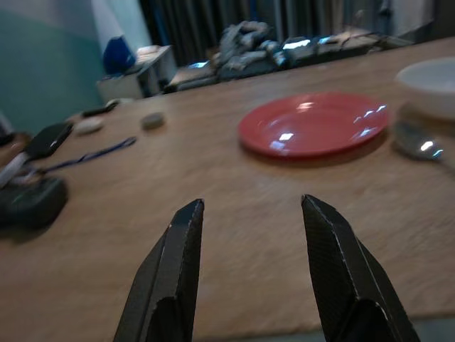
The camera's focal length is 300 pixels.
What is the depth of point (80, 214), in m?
0.347
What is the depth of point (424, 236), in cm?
22.3
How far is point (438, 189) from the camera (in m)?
0.266
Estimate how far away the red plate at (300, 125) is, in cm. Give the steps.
Physical span ~ 20.1 cm
Edge pixels: (239, 131), (387, 118)
Span in the image = sqrt((387 - 239)**2 + (131 - 118)**2) = 149 px
Depth = focal length * physical span / span in the image = 300 * 20.1 / 149 = 40.5 cm
